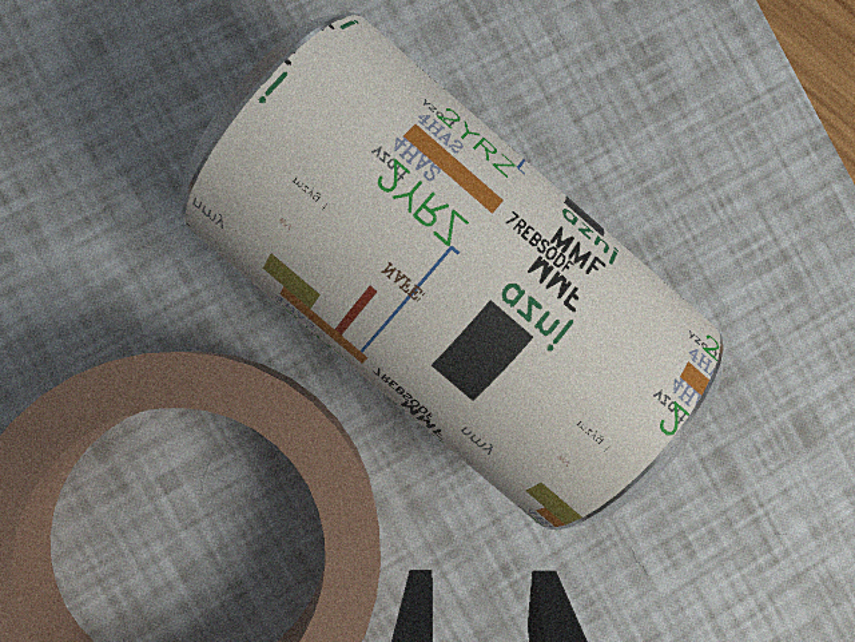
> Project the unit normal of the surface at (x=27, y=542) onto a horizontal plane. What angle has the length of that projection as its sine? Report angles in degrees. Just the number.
90
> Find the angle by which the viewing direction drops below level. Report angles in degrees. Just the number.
84
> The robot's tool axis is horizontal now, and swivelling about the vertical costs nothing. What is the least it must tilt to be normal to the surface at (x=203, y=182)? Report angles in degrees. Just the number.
44
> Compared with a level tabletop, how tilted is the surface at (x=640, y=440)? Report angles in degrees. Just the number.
8
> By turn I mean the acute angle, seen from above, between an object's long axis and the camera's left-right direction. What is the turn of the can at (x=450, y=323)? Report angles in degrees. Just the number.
40
